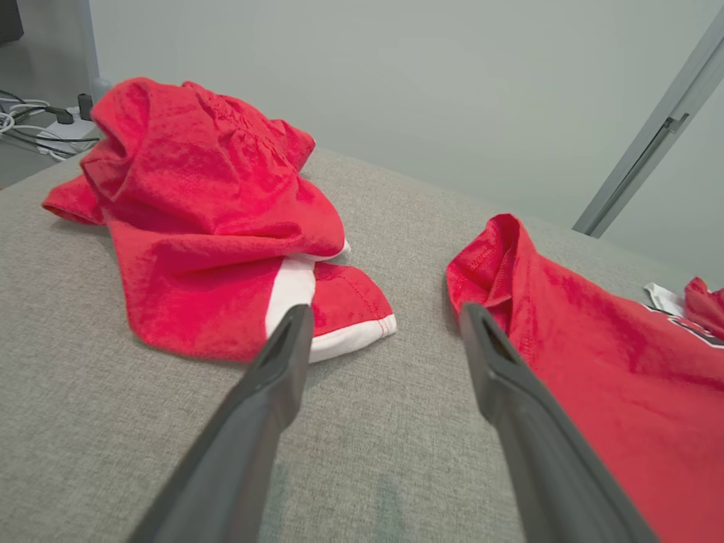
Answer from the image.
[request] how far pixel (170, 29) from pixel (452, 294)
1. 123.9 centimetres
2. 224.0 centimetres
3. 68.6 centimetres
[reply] 3.
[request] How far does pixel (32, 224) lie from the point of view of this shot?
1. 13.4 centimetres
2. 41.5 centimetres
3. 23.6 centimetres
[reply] 3.
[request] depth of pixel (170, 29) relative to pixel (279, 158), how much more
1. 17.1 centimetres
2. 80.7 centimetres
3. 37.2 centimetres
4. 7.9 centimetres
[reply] 3.
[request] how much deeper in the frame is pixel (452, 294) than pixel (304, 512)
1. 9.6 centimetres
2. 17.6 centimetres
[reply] 1.
